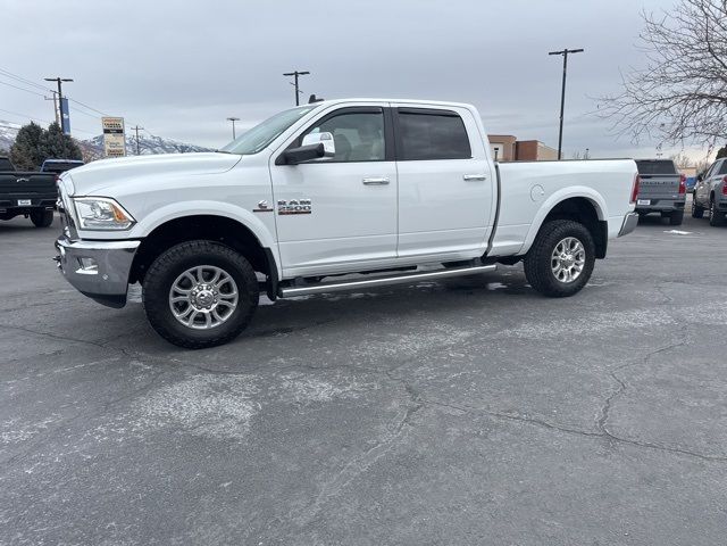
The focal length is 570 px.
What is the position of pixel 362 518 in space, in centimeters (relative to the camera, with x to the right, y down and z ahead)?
(0, 109, 254)

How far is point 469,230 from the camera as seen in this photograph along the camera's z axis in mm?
5832

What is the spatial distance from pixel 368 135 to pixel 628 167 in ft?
11.3

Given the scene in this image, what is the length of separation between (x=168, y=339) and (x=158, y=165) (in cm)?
139

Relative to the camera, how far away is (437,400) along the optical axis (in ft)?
12.2

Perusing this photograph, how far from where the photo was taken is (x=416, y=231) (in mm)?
5500

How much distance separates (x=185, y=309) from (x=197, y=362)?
1.53 ft

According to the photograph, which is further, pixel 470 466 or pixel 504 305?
pixel 504 305

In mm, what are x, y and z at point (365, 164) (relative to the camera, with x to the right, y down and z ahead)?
(15, -984, 5184)

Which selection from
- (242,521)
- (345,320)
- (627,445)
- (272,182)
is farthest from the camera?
(345,320)

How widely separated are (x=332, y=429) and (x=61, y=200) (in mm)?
3181

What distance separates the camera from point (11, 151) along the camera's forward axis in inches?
1554

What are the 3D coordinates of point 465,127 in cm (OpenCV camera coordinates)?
(105, -150, 590)

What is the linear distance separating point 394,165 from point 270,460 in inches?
123

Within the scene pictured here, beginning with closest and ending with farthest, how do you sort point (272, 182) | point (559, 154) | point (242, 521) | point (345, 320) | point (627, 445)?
point (242, 521)
point (627, 445)
point (272, 182)
point (345, 320)
point (559, 154)

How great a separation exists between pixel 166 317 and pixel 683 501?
3.66 m

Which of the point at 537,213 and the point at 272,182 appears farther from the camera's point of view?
the point at 537,213

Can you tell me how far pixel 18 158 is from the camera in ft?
126

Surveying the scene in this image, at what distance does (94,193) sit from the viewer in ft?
14.0

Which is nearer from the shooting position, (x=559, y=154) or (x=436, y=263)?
(x=436, y=263)

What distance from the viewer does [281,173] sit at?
480 cm

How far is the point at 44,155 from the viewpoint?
3844 cm

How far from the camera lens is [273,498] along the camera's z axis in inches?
106
